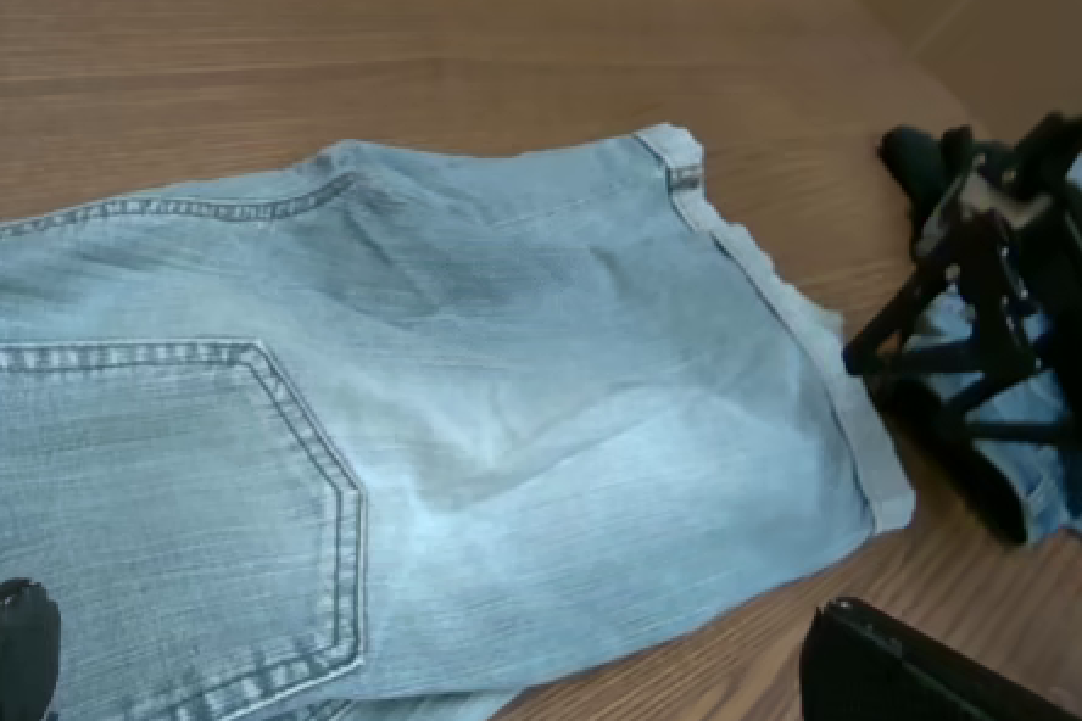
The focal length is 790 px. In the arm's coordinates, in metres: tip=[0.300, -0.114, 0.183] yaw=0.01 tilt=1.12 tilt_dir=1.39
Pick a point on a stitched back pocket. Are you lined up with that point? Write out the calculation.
Stitched back pocket: pixel (118, 512)
Going straight down, the gripper lands: below the image
Error right in the image: about -0.040 m
Error up in the image: about 0.066 m
Image right, in the arm's axes = (cos(yaw), sin(yaw)) = (cos(0.01), sin(0.01)) = (1.000, 0.010)
Image up, in the arm's axes = (-sin(yaw), cos(yaw)) = (-0.010, 1.000)
Move = error right * image right + error up * image up = -0.040 * (1.000, 0.010) + 0.066 * (-0.010, 1.000) = (-0.041, 0.066) m
New position = tip + move = (0.300, -0.114) + (-0.041, 0.066) = (0.259, -0.048) m
Length of the move = sqrt((-0.041)^2 + 0.066^2) = 0.078 m
Lined up (within 0.02 m)? 0.078 >= 0.02, so no
